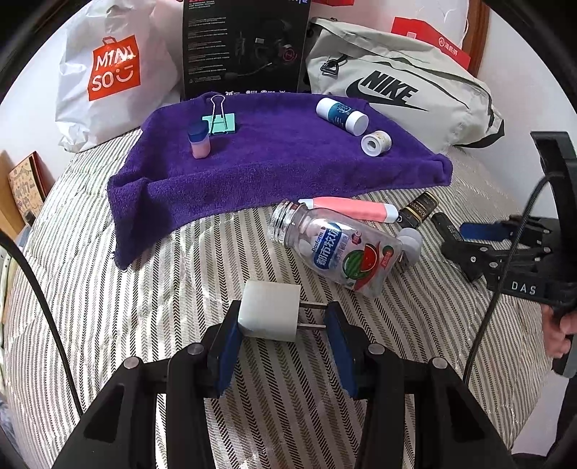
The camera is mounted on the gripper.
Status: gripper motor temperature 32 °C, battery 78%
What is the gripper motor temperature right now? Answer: It's 32 °C.
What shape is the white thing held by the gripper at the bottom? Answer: It is a boxy block with rounded corners.
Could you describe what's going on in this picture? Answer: A robot gripper is holding a small white block with metal prongs above a table with a striped cloth. Around it are a clear plastic bottle, a pink tube, and a purple towel with a few small items on top, with bags and a black box behind. Another black gripper reaches in from the right, with part of a hand visible below it.
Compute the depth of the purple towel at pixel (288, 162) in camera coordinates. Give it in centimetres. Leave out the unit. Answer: 15.3
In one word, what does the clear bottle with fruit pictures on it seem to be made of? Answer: Plastic
